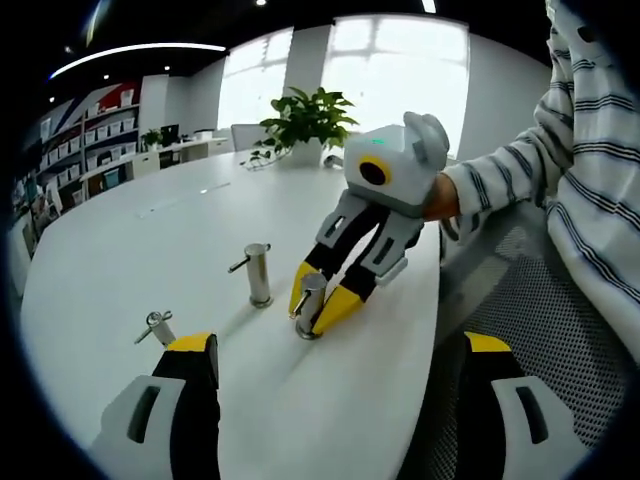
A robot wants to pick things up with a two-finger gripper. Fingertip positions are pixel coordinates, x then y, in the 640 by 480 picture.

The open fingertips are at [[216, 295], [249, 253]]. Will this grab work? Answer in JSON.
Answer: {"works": false, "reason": "slips"}

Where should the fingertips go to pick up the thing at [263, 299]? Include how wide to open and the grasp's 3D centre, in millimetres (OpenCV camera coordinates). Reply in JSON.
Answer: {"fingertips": [[235, 303], [269, 258]], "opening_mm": 70, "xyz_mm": [-76, 32, 188]}

